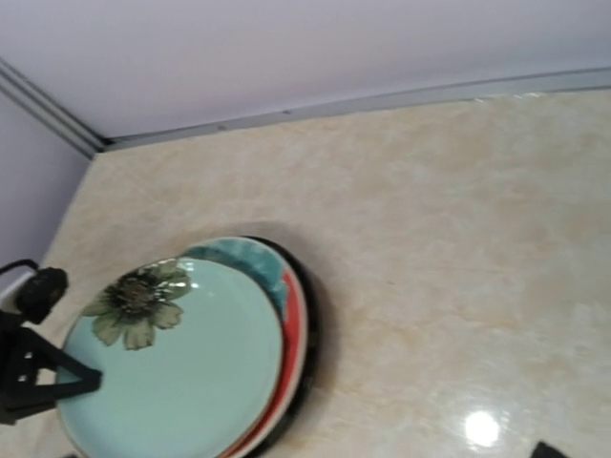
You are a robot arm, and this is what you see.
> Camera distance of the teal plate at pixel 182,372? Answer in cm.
About 40.1 cm.
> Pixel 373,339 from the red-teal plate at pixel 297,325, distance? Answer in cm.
About 6.0 cm.
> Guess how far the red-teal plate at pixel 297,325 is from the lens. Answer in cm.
About 36.4 cm.
